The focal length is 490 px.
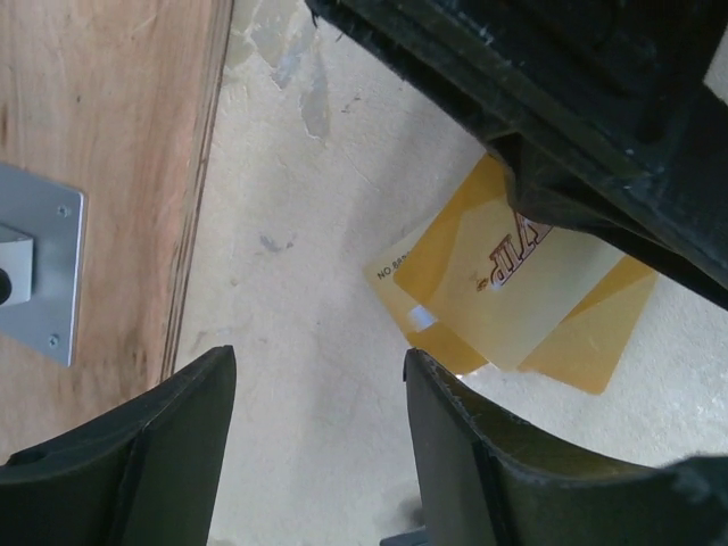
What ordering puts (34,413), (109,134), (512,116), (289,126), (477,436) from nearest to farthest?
(512,116)
(477,436)
(289,126)
(109,134)
(34,413)

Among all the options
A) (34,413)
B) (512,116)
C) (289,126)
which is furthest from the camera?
(34,413)

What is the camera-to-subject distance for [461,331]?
17.5 centimetres

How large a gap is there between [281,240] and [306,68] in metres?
0.074

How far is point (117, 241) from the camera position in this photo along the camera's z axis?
239 millimetres

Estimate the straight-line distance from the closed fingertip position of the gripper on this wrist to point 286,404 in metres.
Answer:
0.098

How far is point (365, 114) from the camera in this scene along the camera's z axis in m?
0.196

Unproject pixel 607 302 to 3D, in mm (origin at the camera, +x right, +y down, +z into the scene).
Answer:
(77, 9, 158)

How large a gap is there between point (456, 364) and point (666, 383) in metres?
0.073

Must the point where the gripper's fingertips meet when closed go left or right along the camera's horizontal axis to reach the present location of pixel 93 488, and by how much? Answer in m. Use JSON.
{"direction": "left", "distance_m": 0.021}

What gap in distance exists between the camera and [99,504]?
0.063 metres

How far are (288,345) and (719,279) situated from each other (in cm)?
17.8

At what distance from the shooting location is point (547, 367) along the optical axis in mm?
168

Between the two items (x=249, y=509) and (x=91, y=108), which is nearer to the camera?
(x=91, y=108)

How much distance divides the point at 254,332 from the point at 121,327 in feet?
0.246

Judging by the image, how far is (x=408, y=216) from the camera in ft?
0.647

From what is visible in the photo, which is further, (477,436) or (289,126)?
(289,126)

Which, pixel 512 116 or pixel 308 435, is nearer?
pixel 512 116

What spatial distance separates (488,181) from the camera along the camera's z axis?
0.164 m

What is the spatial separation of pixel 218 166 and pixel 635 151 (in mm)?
197

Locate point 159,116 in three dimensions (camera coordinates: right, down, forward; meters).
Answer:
(-0.093, -0.071, 0.217)

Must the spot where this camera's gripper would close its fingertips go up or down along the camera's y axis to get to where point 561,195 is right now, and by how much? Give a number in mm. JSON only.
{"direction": "up", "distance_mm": 44}

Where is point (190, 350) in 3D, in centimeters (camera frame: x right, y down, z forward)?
(-9.1, 4.1, 25.1)

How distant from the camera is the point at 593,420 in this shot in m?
0.185

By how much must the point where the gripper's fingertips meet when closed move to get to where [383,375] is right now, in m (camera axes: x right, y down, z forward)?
(0.022, 0.019, 0.066)

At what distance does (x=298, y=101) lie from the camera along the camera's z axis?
0.675 feet

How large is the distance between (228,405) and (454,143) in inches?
4.84
